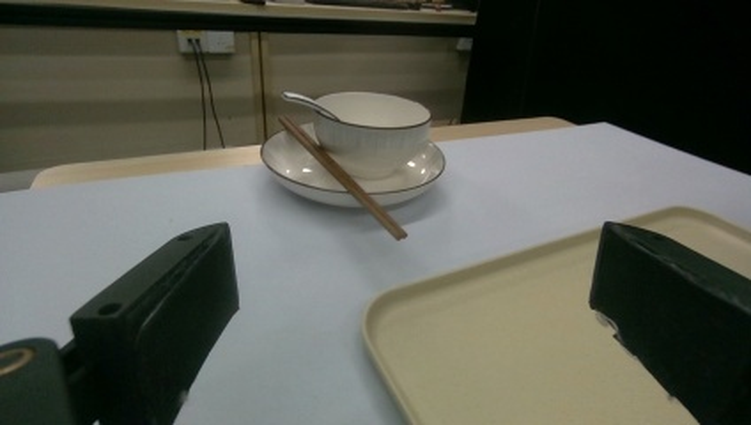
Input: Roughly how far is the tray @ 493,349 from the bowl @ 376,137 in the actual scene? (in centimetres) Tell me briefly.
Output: About 19.2 cm.
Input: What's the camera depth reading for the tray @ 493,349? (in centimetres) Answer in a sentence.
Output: Its depth is about 22.2 cm.
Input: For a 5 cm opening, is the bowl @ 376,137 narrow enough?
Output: no
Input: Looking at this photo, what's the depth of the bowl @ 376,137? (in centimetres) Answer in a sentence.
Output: That's 33.0 cm.
